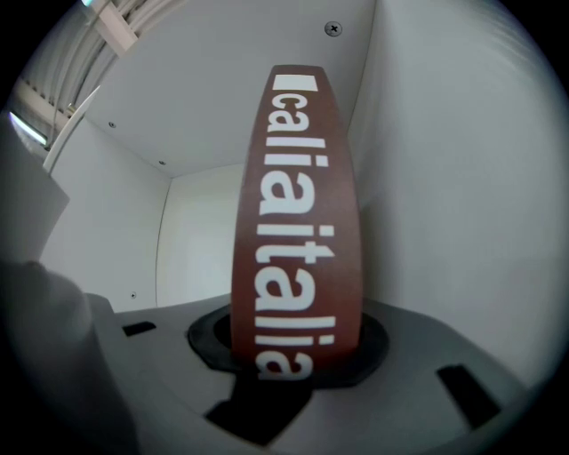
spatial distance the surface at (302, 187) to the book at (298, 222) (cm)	1.7
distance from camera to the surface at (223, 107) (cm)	12.6
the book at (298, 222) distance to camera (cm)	5.6
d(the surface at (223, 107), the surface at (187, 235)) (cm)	20.9
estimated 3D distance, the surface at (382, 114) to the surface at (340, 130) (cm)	6.0
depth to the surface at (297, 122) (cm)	7.0
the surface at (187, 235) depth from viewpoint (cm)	20.7
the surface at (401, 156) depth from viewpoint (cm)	7.2
